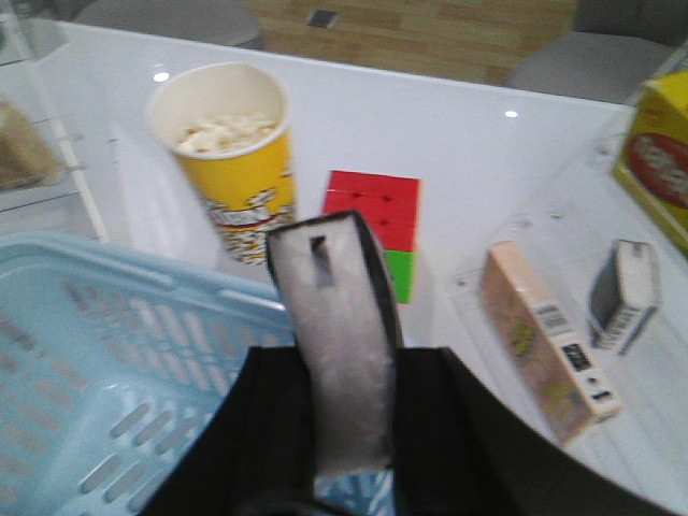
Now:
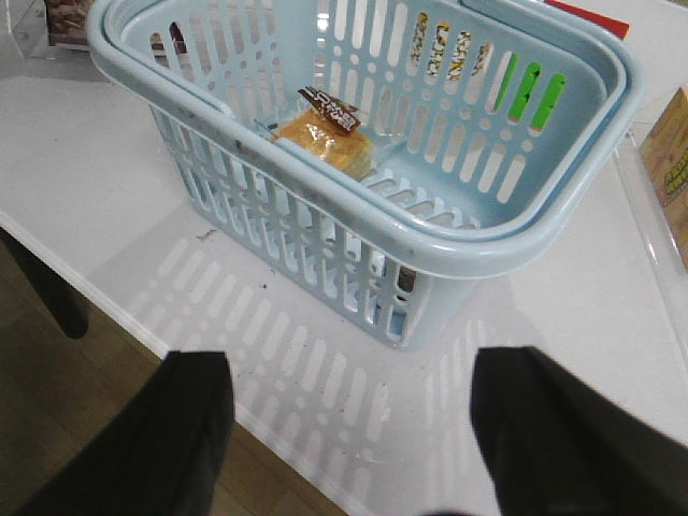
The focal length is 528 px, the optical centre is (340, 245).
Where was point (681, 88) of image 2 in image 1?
[490, 252]
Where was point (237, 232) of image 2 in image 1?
out of view
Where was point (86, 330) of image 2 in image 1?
out of view
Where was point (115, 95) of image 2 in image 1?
out of view
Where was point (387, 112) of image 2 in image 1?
[201, 381]
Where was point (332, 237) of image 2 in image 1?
out of view
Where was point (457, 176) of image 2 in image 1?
hidden
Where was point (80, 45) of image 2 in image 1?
out of view
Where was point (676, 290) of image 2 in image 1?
hidden
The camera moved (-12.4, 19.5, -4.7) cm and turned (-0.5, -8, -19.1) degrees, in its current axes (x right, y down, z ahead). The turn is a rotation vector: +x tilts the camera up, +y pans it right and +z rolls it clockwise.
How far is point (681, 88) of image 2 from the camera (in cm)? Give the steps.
Same point in image 1: (490, 252)
Lens distortion: small
Corrected for the turn = (490, 252) rotated by (0.5, 8, 19.1) degrees = (561, 311)
Parallax in y = 311 − 88 = 223 px
Pixels from centre = 311 − 245 = 66 px
Depth = (focal length × move down − pixels from centre × move ahead) ÷ parallax = (528 × 19.5 − 66 × (-4.7)) ÷ 223 = (10296 − (-310.2)) ÷ 223 = 10606.2 ÷ 223 = 47.6 cm
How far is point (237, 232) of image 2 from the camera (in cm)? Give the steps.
Same point in image 1: out of view, so can't triangulate
Depth ≈ 43.6 cm
